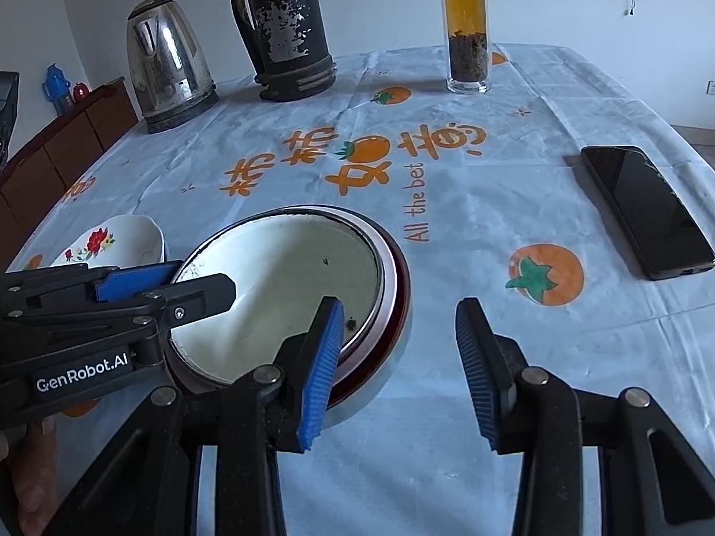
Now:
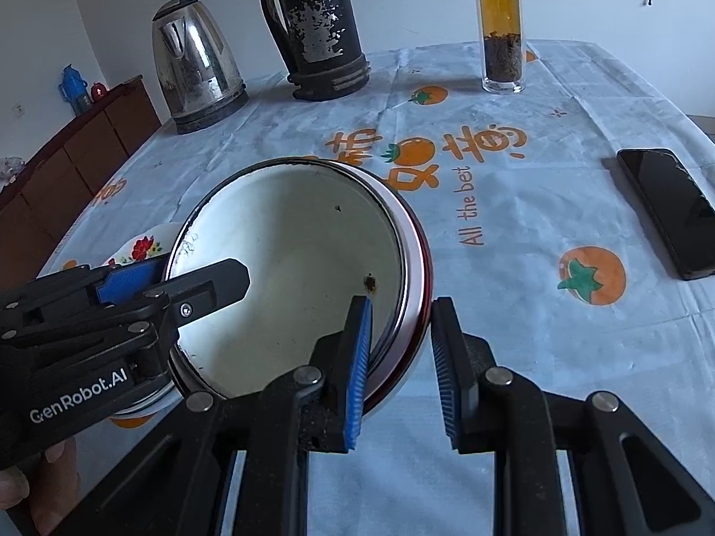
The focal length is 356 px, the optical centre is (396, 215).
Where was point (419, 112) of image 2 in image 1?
[379, 111]
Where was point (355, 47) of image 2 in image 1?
[321, 48]
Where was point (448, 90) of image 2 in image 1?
[411, 91]
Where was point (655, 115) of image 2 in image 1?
[625, 115]
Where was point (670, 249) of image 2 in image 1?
[634, 247]
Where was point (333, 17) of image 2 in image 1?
[299, 17]
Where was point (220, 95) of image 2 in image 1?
[190, 95]
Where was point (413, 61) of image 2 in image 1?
[381, 63]
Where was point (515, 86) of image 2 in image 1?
[480, 87]
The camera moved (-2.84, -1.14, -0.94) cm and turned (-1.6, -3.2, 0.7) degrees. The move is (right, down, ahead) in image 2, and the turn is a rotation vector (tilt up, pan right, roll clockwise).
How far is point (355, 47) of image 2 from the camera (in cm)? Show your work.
In image 1: (321, 48)
Lens distortion: too large to triangulate
Depth ≈ 51.4 cm
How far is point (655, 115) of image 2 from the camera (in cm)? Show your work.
In image 1: (625, 115)
Lens distortion: too large to triangulate
Depth ≈ 36.8 cm
